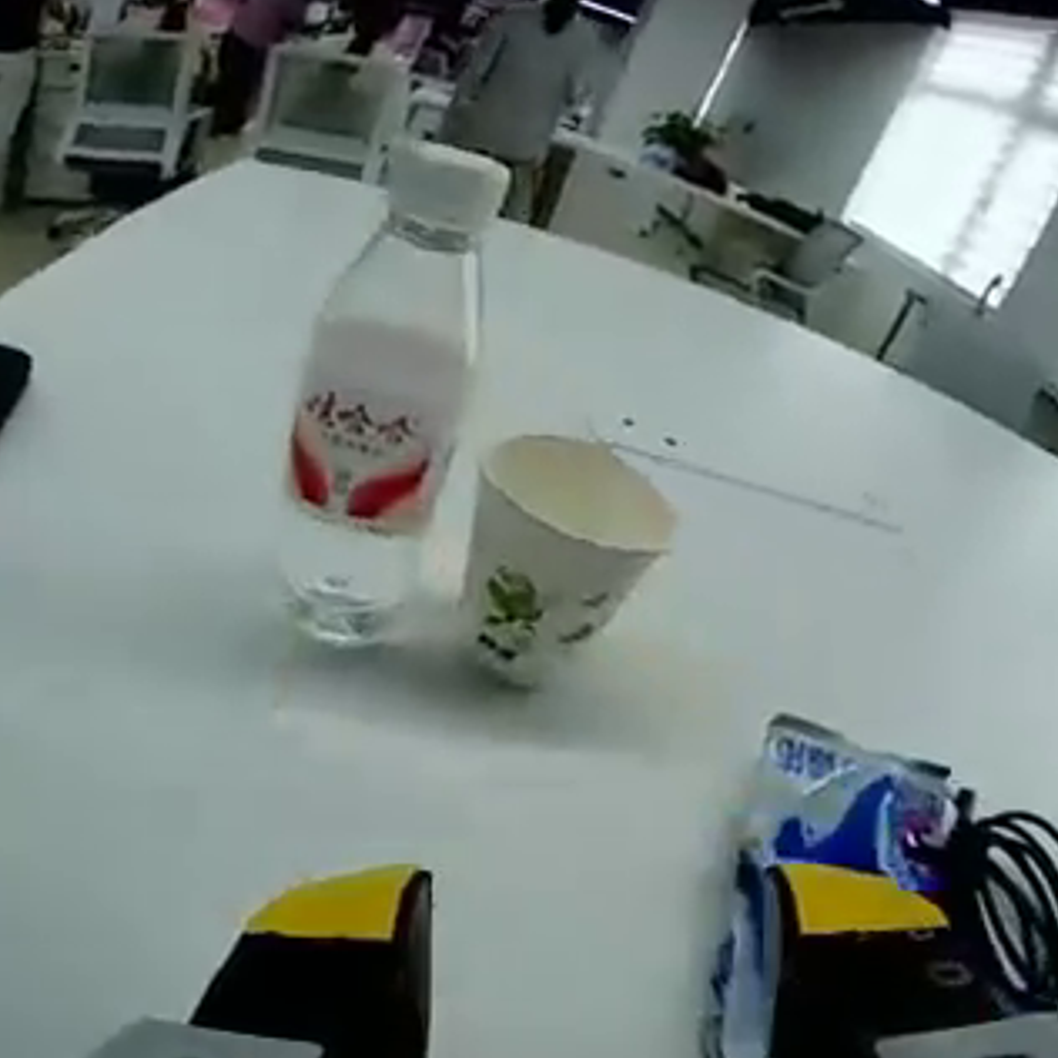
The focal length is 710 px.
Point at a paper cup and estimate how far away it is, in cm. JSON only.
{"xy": [544, 550], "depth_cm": 22.9}
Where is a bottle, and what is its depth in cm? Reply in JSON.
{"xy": [386, 383], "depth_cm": 18.8}
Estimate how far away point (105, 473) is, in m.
0.269
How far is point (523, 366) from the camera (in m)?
0.520
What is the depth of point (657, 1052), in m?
0.177
